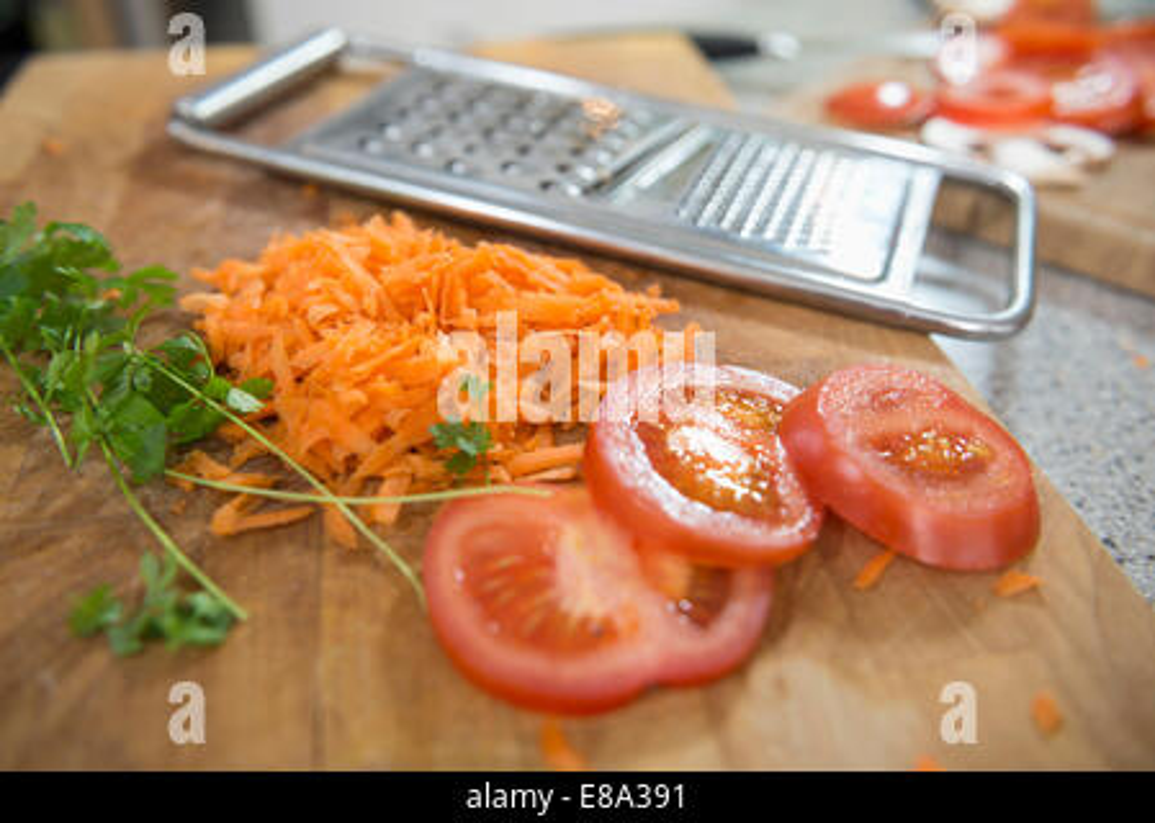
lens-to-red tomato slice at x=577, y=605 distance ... 22.8 cm
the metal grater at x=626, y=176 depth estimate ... 33.7 cm
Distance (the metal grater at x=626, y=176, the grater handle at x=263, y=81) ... 12.8 cm
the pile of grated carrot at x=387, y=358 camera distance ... 26.3 cm
